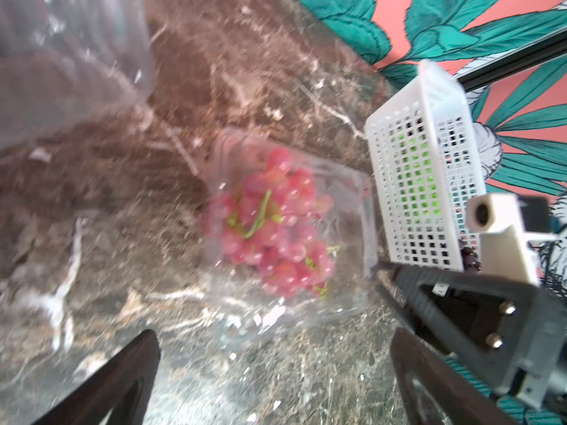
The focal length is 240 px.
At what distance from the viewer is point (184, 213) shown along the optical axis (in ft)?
0.615

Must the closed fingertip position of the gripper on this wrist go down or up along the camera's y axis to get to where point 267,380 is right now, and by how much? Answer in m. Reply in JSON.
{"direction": "down", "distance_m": 0.097}

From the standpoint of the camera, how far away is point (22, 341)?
12.1cm

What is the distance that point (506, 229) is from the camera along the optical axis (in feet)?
0.589

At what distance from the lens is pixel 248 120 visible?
0.795ft

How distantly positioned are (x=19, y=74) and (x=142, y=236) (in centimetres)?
11.2

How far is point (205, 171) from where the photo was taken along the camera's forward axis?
203 millimetres

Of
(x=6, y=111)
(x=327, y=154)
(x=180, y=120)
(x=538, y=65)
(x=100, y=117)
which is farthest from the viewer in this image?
(x=538, y=65)

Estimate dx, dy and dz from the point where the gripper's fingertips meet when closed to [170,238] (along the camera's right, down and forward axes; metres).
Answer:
(-0.082, -0.030, 0.082)

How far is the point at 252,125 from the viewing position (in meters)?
0.244

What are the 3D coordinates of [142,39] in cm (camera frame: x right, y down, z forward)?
(-11.1, -12.7, 17.9)

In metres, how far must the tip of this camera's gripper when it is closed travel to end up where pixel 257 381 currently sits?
0.152

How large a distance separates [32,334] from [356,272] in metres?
0.323

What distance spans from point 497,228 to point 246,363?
22.0 cm

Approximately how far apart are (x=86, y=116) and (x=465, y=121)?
1.939 ft

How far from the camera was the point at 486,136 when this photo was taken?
55.5 centimetres

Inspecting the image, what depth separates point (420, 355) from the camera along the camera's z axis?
8.1 cm

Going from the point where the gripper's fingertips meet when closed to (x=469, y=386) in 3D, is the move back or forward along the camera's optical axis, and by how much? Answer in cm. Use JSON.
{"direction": "back", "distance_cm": 2.8}

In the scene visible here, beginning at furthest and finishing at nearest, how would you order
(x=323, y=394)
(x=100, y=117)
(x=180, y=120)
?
(x=323, y=394) → (x=180, y=120) → (x=100, y=117)

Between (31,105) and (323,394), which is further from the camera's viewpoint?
(323,394)

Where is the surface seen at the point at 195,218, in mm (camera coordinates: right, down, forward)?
(-73, 4, 193)

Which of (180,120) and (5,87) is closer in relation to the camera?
(5,87)

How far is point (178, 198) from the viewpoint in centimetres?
18.5

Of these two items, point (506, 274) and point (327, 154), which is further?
point (327, 154)

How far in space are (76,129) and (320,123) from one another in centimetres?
26.5

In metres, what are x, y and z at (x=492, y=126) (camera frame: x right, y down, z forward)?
(0.461, -0.180, 0.548)

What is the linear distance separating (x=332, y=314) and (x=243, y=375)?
5.11 inches
